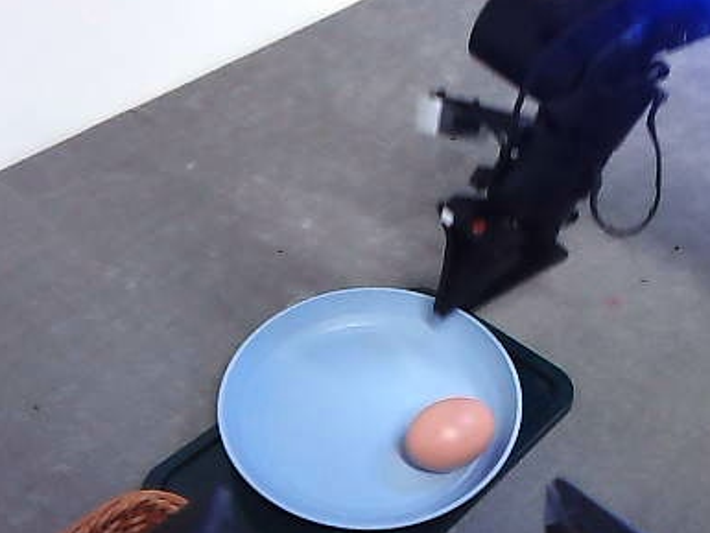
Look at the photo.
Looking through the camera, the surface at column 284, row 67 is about 0.98 metres away.
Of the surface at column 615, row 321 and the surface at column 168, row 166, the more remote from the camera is the surface at column 168, row 166.
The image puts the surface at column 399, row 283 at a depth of 0.69 metres.
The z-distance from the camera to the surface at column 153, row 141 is 0.88 metres.
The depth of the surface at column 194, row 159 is 0.85 metres.
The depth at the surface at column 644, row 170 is 0.79 metres.
